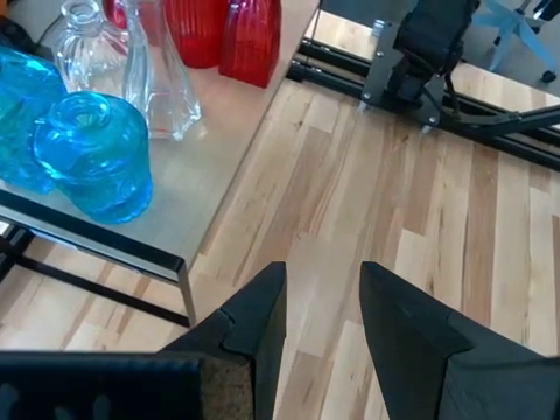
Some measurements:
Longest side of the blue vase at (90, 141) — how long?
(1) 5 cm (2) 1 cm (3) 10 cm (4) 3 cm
3
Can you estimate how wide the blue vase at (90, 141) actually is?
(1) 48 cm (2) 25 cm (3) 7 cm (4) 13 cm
3
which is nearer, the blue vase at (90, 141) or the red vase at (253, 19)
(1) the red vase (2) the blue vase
2
